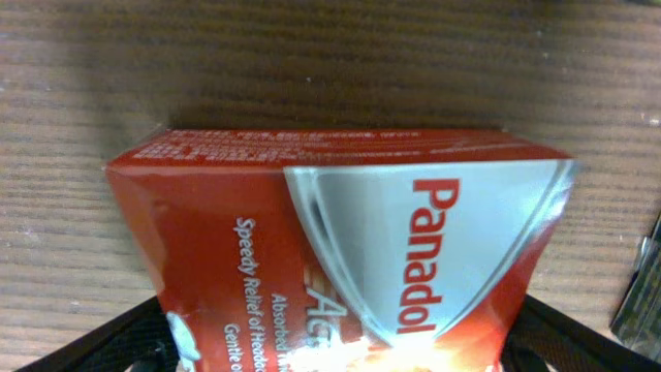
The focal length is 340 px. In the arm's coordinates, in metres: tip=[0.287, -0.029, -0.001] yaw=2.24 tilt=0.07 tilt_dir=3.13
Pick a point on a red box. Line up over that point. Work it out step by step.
Red box: pixel (343, 244)
Where the gripper would land: (327, 275)
Gap right in the picture ~ 0.001 m
Gap up in the picture ~ 0.034 m
Picture right, in the arm's axes = (cos(yaw), sin(yaw)) = (cos(2.24), sin(2.24)) = (-0.620, 0.784)
Picture up, in the arm's axes = (-sin(yaw), cos(yaw)) = (-0.784, -0.620)
Move = gap right * picture right + gap up * picture up = 0.001 * (-0.620, 0.784) + 0.034 * (-0.784, -0.620) = (-0.027, -0.020) m
New position = tip + move = (0.287, -0.029) + (-0.027, -0.020) = (0.260, -0.049) m
Length of the move = sqrt((-0.027)**2 + (-0.020)**2) = 0.034 m
Lined up before the move (within 0.02 m)? 0.034 >= 0.02, so no
